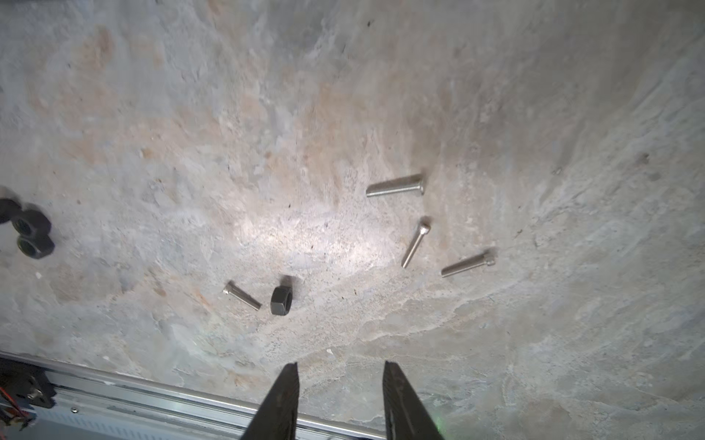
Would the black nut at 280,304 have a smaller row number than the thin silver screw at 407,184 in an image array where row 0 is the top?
no

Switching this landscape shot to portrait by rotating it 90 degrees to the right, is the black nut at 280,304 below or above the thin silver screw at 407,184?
above

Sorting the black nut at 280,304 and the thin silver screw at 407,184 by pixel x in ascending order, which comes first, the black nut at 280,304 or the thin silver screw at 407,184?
the black nut

